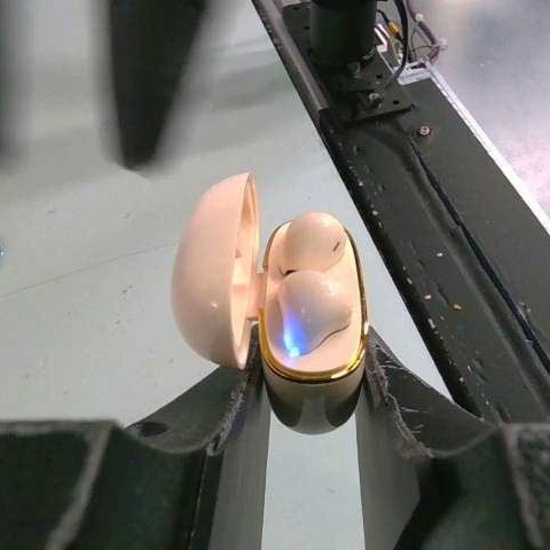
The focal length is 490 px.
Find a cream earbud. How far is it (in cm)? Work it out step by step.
Pixel: (314, 245)
Opposite edges: (285, 244), (346, 239)
Apparent size = √((346 - 285)² + (244 - 239)²) = 61 px
Physical size ≈ 1.4 cm
Depth = focal length × physical size / apparent size = 490 × 1.4 / 61 = 11.2 cm
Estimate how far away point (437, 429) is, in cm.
7.5
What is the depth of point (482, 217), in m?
0.39
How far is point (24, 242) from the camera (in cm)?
37.6
